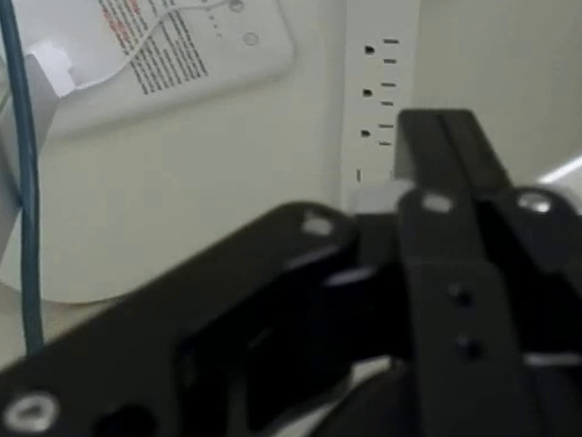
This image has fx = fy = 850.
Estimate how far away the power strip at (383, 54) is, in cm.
50.5
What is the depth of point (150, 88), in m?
0.554
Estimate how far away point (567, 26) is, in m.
0.513
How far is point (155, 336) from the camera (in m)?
0.096
